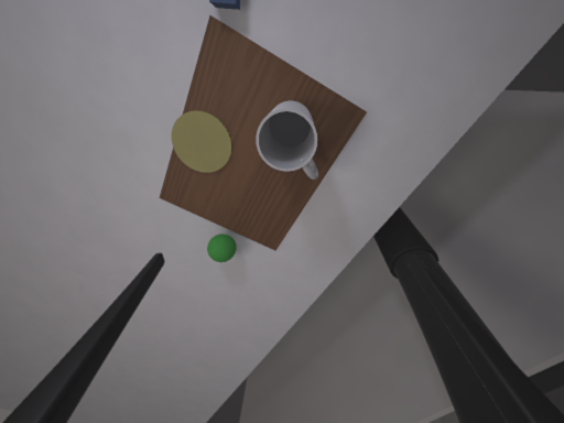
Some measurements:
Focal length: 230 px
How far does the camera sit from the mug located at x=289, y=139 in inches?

14.3

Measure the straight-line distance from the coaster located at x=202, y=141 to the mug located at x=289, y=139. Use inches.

5.5

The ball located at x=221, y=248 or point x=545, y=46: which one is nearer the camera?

ball located at x=221, y=248

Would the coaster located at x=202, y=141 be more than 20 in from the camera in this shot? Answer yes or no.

No

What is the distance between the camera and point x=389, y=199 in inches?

16.1

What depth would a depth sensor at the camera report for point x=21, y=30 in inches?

12.7

